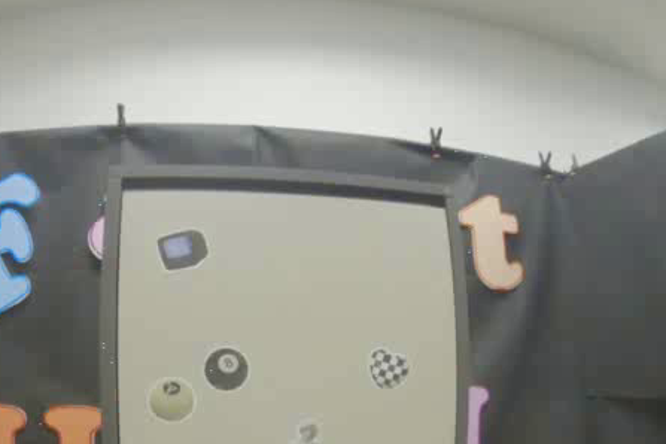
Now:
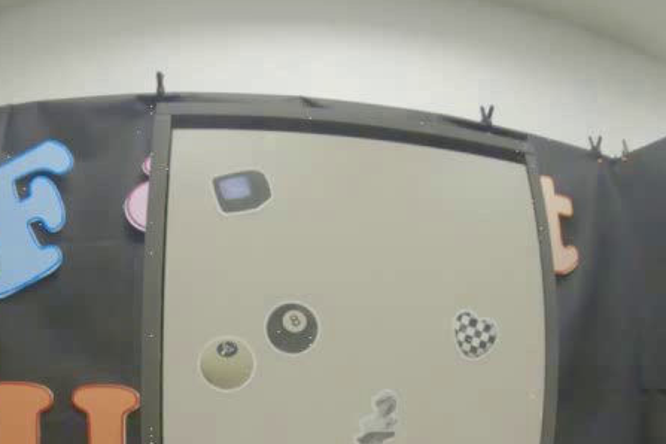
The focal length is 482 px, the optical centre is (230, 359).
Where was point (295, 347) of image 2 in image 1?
[229, 385]
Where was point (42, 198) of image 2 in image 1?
[10, 230]
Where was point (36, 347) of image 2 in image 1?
[9, 371]
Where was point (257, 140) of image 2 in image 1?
[197, 200]
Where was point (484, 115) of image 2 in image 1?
[433, 137]
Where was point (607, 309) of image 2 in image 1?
[552, 320]
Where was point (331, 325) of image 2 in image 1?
[260, 366]
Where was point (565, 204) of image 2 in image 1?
[510, 222]
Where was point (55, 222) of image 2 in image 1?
[23, 253]
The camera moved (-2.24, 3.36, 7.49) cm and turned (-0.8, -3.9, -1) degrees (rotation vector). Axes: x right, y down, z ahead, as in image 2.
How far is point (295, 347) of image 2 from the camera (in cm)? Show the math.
Match in image 1: (229, 385)
Lens distortion: small
With the camera's turn undone = (229, 385) rotated by (0.8, 3.9, 1) degrees = (261, 379)
Shift in x = 261 - 295 = -34 px
Pixels from centre = 261 - 230 = 31 px
Depth = (focal length * move right - pixels from centre * move ahead) / shift = (482 * (-2.24) - 31 * 7.49) / (-34) = (-1079.68 - 232.19) / (-34) = -1311.87 / (-34) = 38.6 cm
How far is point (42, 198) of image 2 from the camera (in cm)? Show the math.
Match in image 1: (10, 230)
Lens distortion: too large to triangulate
Depth ≈ 86.6 cm
